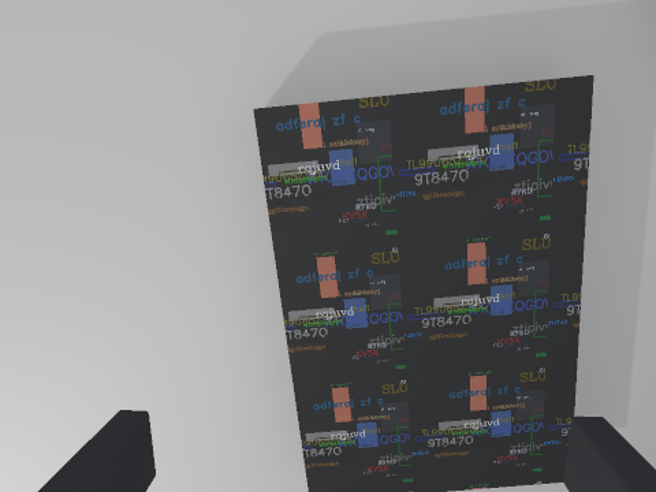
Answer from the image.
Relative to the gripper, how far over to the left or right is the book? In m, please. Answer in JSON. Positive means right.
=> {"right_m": 0.033}
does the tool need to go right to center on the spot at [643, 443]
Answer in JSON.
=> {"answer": true}
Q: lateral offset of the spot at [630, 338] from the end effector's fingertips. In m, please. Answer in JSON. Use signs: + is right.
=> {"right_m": 0.141}
